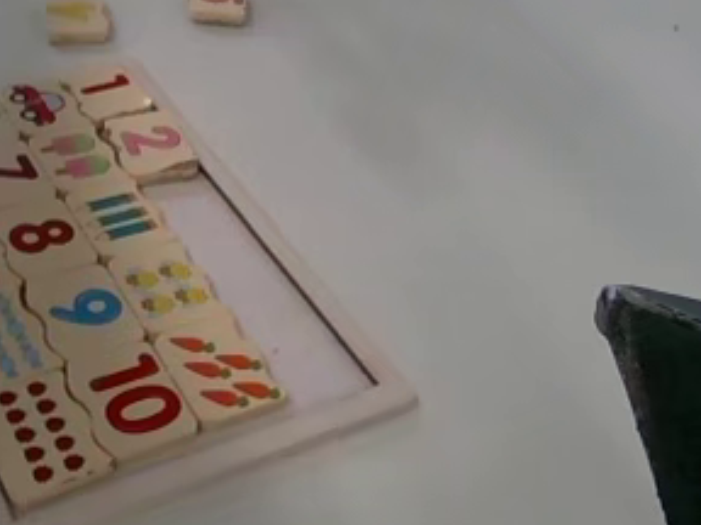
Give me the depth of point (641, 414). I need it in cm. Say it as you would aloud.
ten centimetres
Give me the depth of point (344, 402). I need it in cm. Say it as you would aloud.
twenty-eight centimetres
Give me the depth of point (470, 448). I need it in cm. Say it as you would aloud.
twenty-eight centimetres
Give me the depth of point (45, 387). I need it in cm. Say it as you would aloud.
twenty-six centimetres
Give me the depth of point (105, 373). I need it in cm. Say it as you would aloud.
twenty-six centimetres
